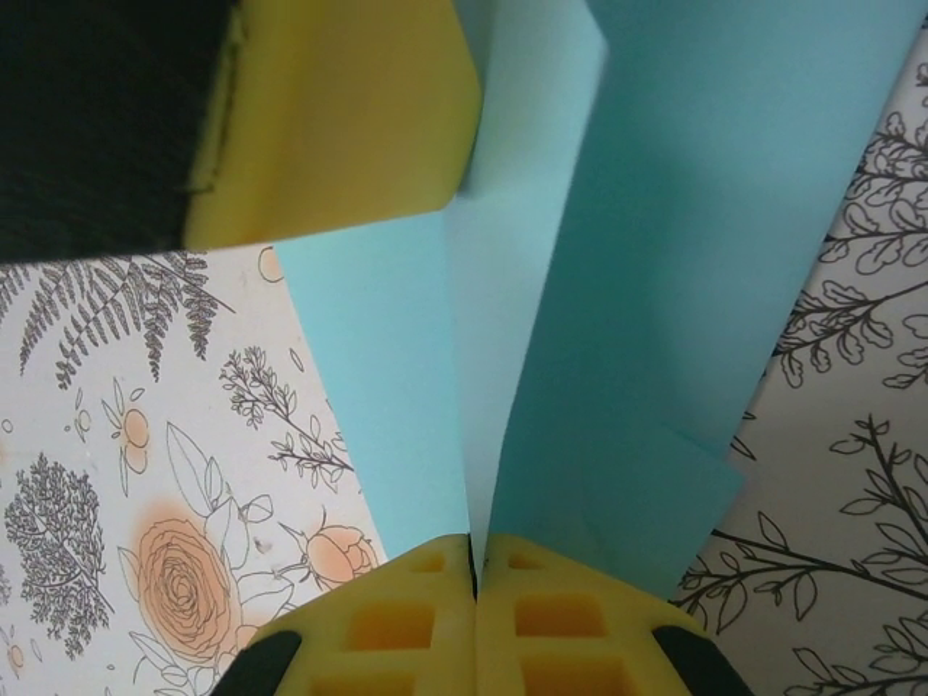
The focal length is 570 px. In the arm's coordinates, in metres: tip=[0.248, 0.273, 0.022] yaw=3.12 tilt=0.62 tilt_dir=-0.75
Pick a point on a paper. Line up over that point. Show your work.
Paper: at (696, 290)
Going straight down, the gripper lands at: (502, 541)
Offset right in the image ≈ 0.033 m
Offset up in the image ≈ 0.044 m
Image right, in the arm's axes = (cos(yaw), sin(yaw)) = (cos(3.12), sin(3.12)) = (-1.000, 0.022)
Image up, in the arm's axes = (-sin(yaw), cos(yaw)) = (-0.022, -1.000)
Move = offset right × image right + offset up × image up = 0.033 × (-1.000, 0.022) + 0.044 × (-0.022, -1.000) = (-0.034, -0.043) m
Goal = tip + move = (0.248, 0.273) + (-0.034, -0.043) = (0.214, 0.230) m
Distance to move = √((-0.034)² + (-0.043)²) = 0.055 m
Lined up before moving (within 0.02 m)? 0.055 ≥ 0.02, so no
